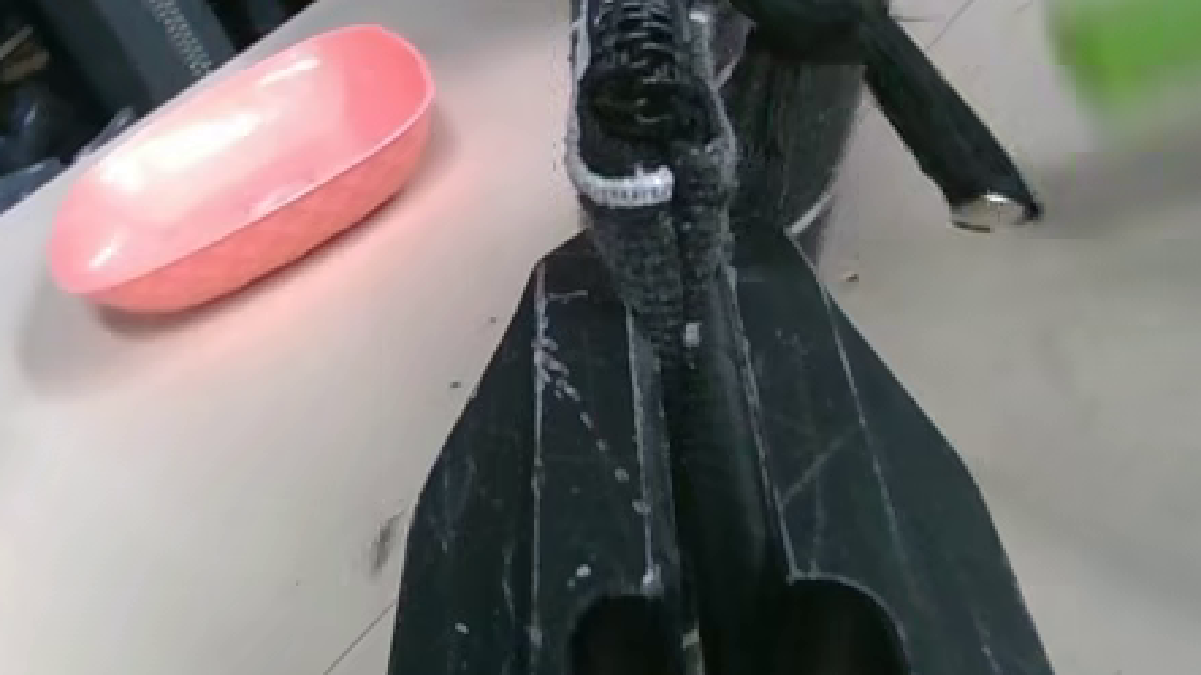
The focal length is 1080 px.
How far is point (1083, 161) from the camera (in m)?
0.241
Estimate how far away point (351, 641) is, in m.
0.220
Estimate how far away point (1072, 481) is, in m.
0.185
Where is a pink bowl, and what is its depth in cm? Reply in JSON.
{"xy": [294, 147], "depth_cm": 42.7}
